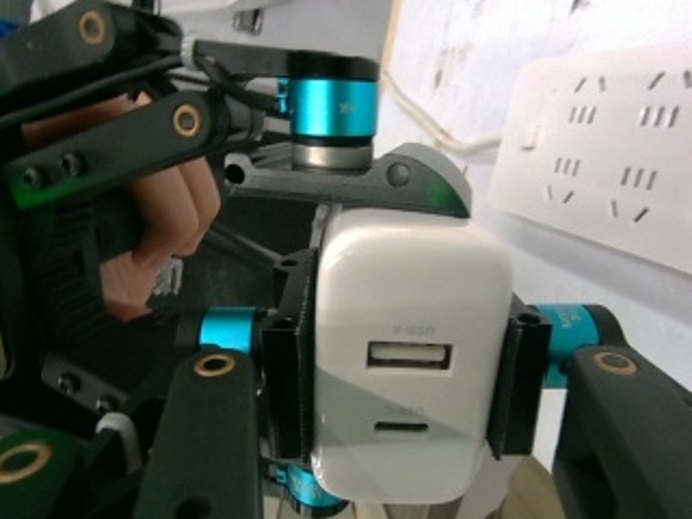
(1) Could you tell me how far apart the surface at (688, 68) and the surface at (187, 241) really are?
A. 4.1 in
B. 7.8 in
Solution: B
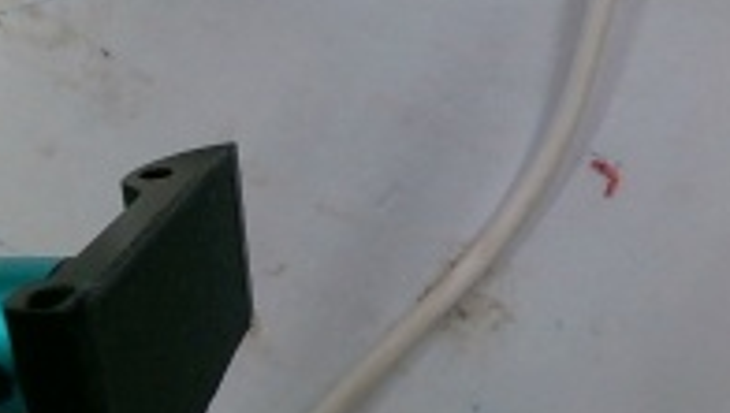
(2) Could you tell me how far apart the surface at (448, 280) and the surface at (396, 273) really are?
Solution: 0.6 in
